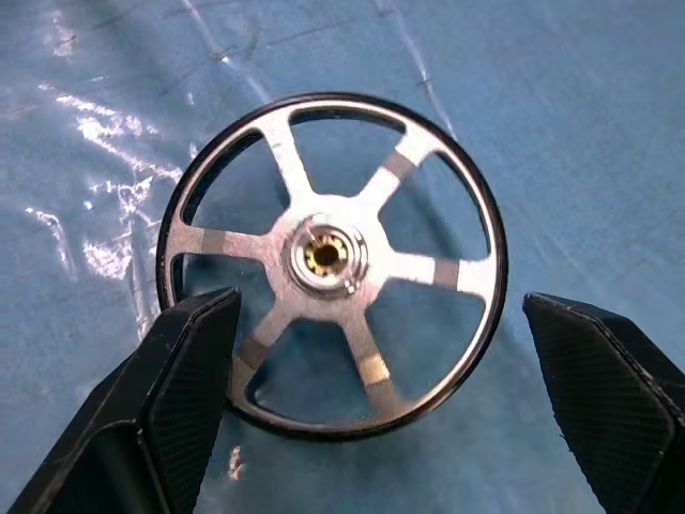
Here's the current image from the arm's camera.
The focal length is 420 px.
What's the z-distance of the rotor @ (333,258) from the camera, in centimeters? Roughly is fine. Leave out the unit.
9
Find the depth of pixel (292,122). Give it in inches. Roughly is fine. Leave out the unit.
4
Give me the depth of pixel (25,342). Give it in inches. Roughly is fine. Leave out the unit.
4
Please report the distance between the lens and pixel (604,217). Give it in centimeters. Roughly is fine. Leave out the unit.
15
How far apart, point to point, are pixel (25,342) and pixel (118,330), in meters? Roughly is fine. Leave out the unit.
0.02
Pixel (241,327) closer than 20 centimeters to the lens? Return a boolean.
true
